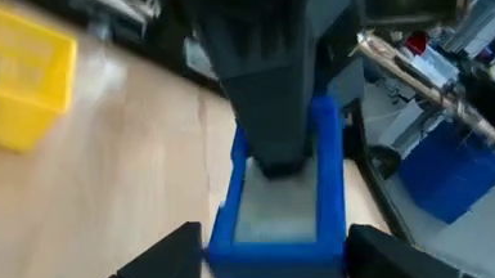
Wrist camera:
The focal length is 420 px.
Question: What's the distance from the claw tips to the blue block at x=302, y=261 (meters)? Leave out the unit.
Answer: 0.016

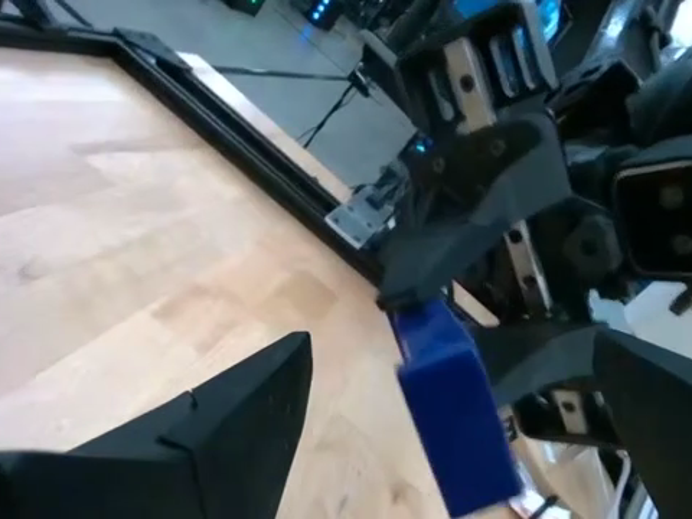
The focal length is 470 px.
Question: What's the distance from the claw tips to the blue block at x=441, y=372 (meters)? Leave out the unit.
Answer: 0.019

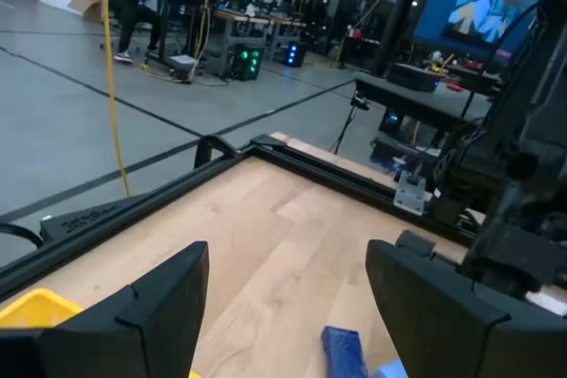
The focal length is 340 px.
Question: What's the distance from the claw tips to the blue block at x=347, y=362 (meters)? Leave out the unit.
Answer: 0.242

